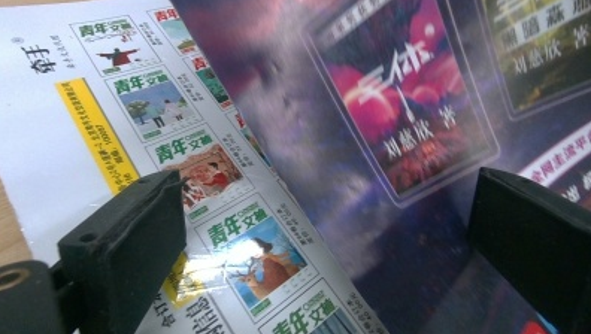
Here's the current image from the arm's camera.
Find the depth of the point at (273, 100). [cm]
Looks like 9.2 centimetres.

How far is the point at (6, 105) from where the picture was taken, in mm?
Close to 109 millimetres.

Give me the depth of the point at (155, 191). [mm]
Around 76 millimetres.

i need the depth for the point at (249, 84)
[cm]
Approximately 9.1 centimetres.

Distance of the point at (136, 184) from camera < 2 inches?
No.

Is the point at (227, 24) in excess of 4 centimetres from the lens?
Yes.

